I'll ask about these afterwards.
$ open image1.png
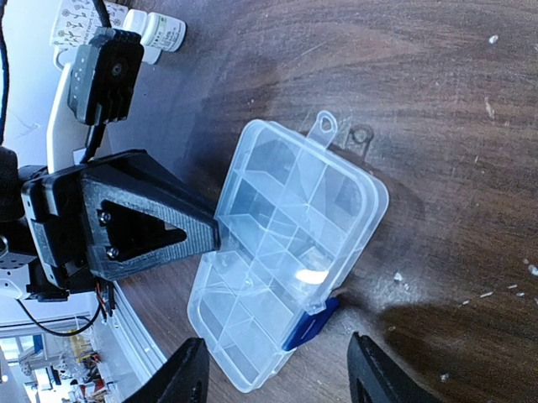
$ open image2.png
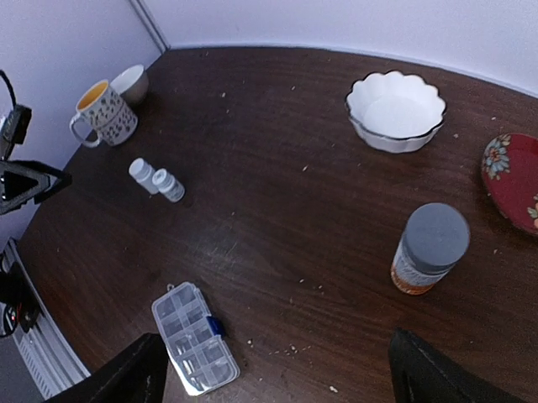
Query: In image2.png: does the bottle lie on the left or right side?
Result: Right
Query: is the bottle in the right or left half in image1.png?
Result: Left
